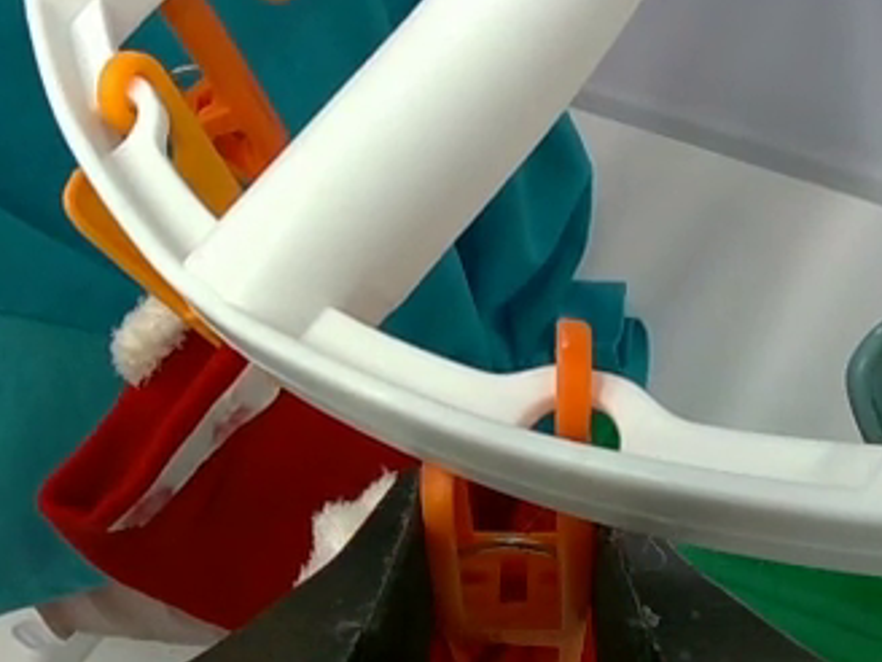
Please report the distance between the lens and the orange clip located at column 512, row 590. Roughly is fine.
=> Depth: 13cm.
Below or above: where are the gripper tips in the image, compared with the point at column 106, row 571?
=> In the image, the gripper tips are above the point at column 106, row 571.
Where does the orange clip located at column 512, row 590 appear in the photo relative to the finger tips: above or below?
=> The orange clip located at column 512, row 590 appears below the finger tips in the photo.
